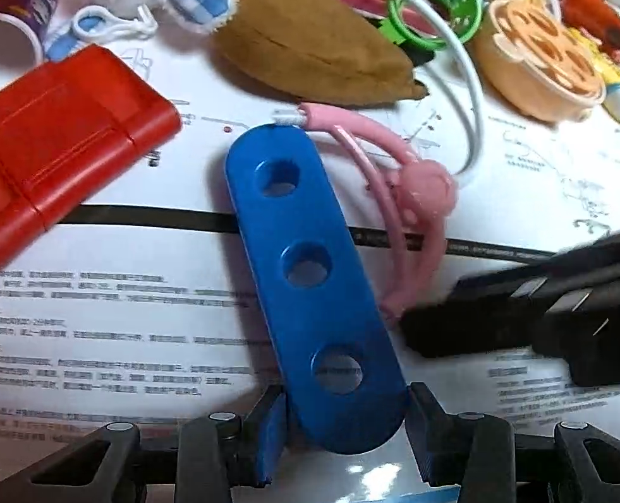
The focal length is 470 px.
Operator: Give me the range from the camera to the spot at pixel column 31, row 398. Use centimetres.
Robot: 14
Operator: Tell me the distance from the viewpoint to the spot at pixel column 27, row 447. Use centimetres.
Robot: 14
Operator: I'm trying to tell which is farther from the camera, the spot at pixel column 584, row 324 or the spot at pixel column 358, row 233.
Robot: spot at pixel column 358, row 233
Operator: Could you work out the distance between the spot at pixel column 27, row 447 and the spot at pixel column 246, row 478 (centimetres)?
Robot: 10
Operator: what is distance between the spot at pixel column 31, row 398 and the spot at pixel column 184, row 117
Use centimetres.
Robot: 14
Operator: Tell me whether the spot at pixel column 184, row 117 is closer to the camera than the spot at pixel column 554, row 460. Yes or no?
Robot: no
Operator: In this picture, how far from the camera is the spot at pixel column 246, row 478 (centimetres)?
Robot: 9
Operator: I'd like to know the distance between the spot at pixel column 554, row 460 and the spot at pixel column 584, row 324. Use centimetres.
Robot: 3
